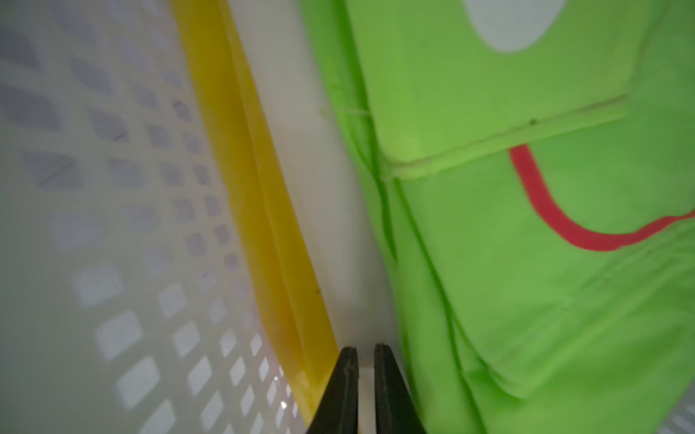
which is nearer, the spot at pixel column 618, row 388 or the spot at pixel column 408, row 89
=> The spot at pixel column 408, row 89 is closer to the camera.
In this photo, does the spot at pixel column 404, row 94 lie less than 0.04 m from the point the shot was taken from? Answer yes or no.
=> No
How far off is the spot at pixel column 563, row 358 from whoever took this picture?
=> Looks like 0.092 m.
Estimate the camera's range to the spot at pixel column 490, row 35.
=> It's about 0.071 m away.
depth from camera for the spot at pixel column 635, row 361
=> Roughly 0.093 m from the viewpoint.
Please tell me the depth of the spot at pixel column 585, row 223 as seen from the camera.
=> It's roughly 0.083 m from the lens.
